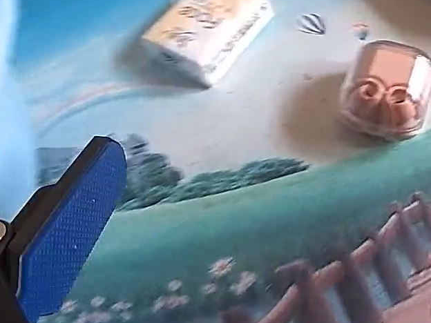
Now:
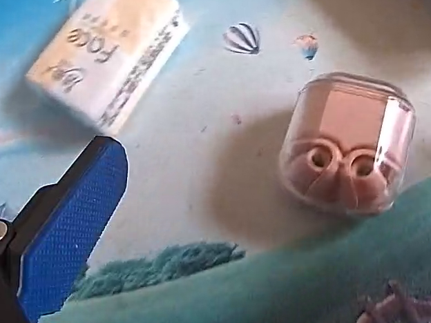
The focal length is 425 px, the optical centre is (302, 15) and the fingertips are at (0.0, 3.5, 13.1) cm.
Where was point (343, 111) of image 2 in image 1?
[386, 61]
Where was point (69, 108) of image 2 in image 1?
[180, 60]
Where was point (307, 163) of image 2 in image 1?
[360, 94]
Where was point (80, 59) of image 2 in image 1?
[191, 26]
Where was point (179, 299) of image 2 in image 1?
[254, 200]
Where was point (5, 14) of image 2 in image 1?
out of view
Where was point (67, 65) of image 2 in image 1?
[180, 29]
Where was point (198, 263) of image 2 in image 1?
[272, 173]
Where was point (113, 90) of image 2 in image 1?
[217, 49]
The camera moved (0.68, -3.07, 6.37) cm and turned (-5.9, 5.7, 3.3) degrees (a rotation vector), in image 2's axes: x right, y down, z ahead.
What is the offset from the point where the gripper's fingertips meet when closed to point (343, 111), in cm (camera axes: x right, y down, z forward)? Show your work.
Match in image 1: (386, 61)
Lens distortion: small
Without the rotation = (386, 61) rotated by (5.9, -5.7, -3.3) degrees = (344, 13)
Parallax in y = 13 - 111 = -98 px
Pixels from centre = 13 - 15 = -2 px
Depth = (focal length · move down - pixels from centre · move ahead) / parallax = (425 · (-3.07) - (-2) · 6.37) / (-98) = (-1304.75 - (-12.74)) / (-98) = -1292.01 / (-98) = 13.2 cm
Right of the camera = (x - centre x) · depth / focal length = (343 - 302) · 13.2 / 425 = 1.3 cm
Down from the camera = (y - centre y) · depth / focal length = (111 - 15) · 13.2 / 425 = 3.0 cm
Offset = (right, down, depth) - fingertips = (1.3, 3.0, 13.2) - (0.0, 3.5, 13.1) = (1.3, -0.5, 0.1) cm
Would closing now pinch that exact spot? yes
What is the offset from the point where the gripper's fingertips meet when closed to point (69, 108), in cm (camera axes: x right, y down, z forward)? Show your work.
Match in image 1: (180, 60)
Lens distortion: too large to triangulate
Estimated depth ≈ 14.2 cm
Right of the camera ≈ -8.9 cm
Down from the camera ≈ 3.5 cm
Offset = (right, down, depth) - fingertips = (-8.9, 3.5, 14.2) - (0.0, 3.5, 13.1) = (-8.9, 0.0, 1.1) cm
Would closing now pinch that exact spot? no
